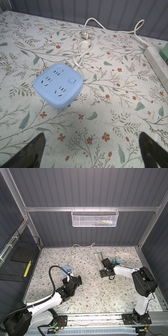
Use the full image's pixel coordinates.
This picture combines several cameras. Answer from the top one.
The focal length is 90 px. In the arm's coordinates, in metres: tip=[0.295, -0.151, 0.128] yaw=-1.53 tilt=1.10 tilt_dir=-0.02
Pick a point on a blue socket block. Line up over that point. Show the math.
Blue socket block: pixel (58, 87)
Where the gripper would land: (83, 148)
Error right in the picture ~ -0.065 m
Error up in the picture ~ 0.110 m
Picture right, in the arm's axes = (cos(yaw), sin(yaw)) = (cos(-1.53), sin(-1.53)) = (0.041, -0.999)
Picture up, in the arm's axes = (-sin(yaw), cos(yaw)) = (0.999, 0.041)
Move = error right * picture right + error up * picture up = -0.065 * (0.041, -0.999) + 0.110 * (0.999, 0.041) = (0.107, 0.069) m
Target = tip + move = (0.295, -0.151) + (0.107, 0.069) = (0.402, -0.082) m
Distance to move = sqrt(0.107**2 + 0.069**2) = 0.127 m
Lined up before the move (within 0.02 m)? 0.127 >= 0.02, so no
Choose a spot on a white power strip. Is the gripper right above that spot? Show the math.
White power strip: pixel (165, 80)
Where the gripper would land: (83, 148)
Error right in the picture ~ 0.248 m
Error up in the picture ~ 0.168 m
Picture right, in the arm's axes = (cos(yaw), sin(yaw)) = (cos(-1.53), sin(-1.53)) = (0.041, -0.999)
Picture up, in the arm's axes = (-sin(yaw), cos(yaw)) = (0.999, 0.041)
Move = error right * picture right + error up * picture up = 0.248 * (0.041, -0.999) + 0.168 * (0.999, 0.041) = (0.178, -0.241) m
Target = tip + move = (0.295, -0.151) + (0.178, -0.241) = (0.473, -0.392) m
Distance to move = sqrt(0.178**2 + (-0.241)**2) = 0.300 m
Lined up (within 0.02 m)? 0.300 >= 0.02, so no
